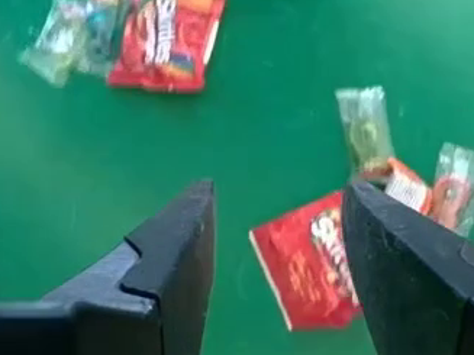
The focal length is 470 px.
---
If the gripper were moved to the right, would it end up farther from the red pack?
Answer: No
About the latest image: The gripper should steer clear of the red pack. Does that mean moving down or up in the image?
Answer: Up
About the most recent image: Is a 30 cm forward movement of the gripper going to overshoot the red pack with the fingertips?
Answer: Yes
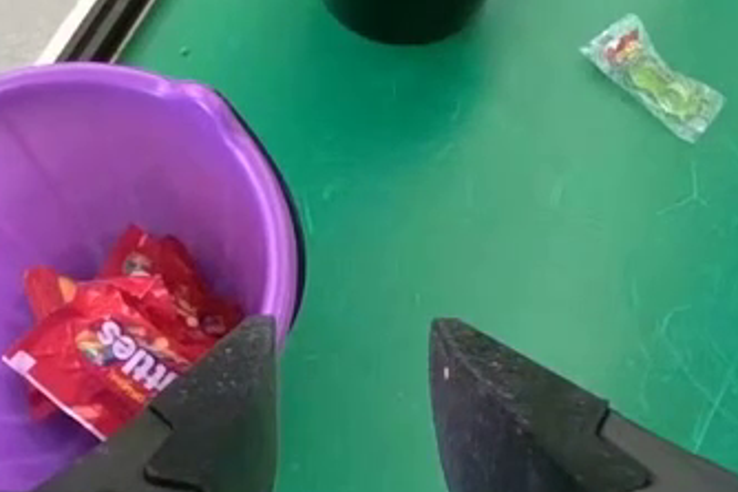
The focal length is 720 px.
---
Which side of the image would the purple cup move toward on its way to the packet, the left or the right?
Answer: Right
